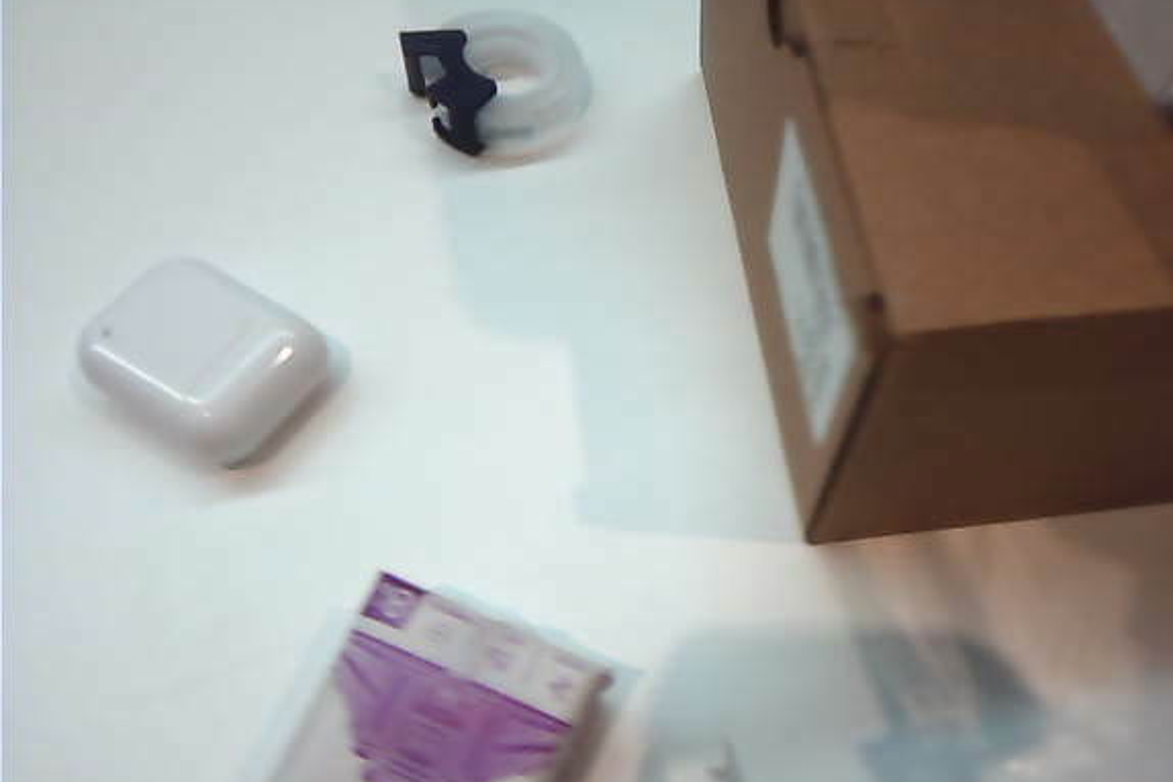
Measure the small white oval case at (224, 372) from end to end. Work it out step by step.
Real size ≈ 5.3 cm
Opposite edges: (124, 292), (284, 420)
Size in pixels = √((284 − 124)² + (420 − 292)²) = 205 px
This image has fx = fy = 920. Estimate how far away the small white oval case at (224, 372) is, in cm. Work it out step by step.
Distance from the camera = focal length × real size / size in pixels = 920 × 5.3 / 205 = 23.8 cm
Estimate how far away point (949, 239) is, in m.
0.160
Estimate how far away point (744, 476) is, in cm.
23.9
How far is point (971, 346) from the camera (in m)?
0.158
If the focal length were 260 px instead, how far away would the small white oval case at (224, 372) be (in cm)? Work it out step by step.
Distance from the camera = focal length × real size / size in pixels = 260 × 5.3 / 205 = 6.7 cm
